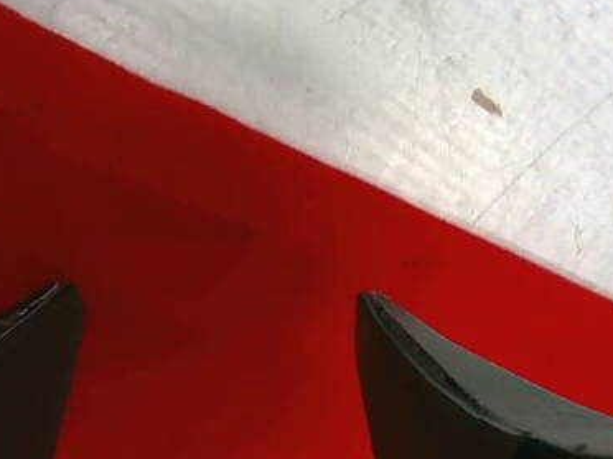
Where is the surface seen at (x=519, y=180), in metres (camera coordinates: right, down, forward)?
(0.064, -0.015, 0.202)

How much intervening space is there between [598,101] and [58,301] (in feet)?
0.549

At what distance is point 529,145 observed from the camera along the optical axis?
19.9 centimetres

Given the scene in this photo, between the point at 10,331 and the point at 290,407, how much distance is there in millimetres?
99

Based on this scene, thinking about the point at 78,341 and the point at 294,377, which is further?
the point at 294,377

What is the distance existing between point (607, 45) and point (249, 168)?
116 mm

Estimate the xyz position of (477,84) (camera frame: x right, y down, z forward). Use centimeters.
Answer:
(4.7, -4.0, 18.5)

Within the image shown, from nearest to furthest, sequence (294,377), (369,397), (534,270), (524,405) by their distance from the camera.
(524,405)
(369,397)
(294,377)
(534,270)

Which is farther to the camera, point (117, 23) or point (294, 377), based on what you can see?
point (294, 377)

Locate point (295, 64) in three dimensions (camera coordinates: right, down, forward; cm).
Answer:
(-0.3, -4.1, 16.1)

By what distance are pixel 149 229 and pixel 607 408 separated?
0.190 metres

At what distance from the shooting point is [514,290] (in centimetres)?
21.3

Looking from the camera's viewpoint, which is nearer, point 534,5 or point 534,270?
point 534,5

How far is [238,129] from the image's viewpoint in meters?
0.157

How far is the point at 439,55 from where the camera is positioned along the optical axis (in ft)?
0.579

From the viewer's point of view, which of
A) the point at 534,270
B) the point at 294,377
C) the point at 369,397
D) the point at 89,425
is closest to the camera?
the point at 369,397

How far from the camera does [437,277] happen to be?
19.7 centimetres

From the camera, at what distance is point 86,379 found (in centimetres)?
15.7

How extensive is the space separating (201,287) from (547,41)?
119mm

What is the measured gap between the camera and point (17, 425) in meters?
0.105

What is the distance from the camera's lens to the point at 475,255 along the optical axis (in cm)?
20.2

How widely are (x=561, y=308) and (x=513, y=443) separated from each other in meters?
0.170

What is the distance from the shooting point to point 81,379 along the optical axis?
0.514ft
